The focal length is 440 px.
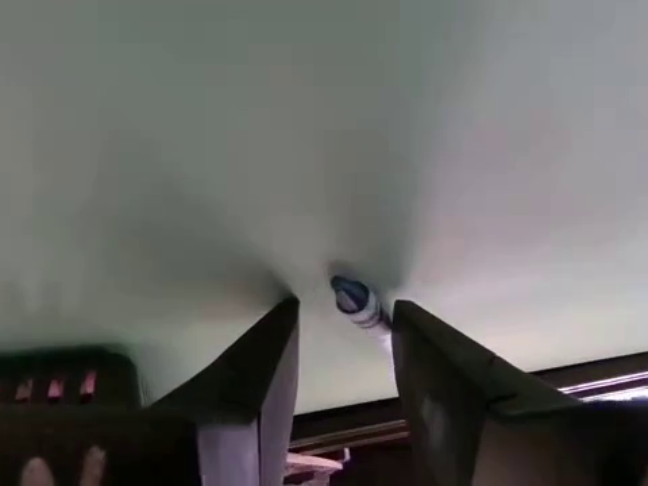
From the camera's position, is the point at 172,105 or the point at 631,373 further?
the point at 631,373

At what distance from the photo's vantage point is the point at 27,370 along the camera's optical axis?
0.10m

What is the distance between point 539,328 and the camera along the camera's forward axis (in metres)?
0.15

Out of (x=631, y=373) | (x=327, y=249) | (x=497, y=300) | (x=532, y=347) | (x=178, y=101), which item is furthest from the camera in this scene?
(x=631, y=373)

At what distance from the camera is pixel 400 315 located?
3.87 inches

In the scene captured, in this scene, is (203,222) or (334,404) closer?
(203,222)

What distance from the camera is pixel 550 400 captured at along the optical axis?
63mm

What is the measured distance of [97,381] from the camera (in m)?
0.10

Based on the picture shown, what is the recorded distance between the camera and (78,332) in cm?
9.9

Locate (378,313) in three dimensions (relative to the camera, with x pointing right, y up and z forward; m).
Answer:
(0.014, -0.018, 0.111)

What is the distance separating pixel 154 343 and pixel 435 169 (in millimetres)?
81

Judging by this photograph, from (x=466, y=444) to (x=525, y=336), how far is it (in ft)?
0.32

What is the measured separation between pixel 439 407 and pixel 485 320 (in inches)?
2.52

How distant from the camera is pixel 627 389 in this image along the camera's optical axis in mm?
196

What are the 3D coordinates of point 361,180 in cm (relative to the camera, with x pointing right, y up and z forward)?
(0.6, 1.1, 7.6)

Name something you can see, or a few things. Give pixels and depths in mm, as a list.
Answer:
- blue crayon (355, 300): 102 mm

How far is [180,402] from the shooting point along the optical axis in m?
0.06

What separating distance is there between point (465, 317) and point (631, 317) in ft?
0.23
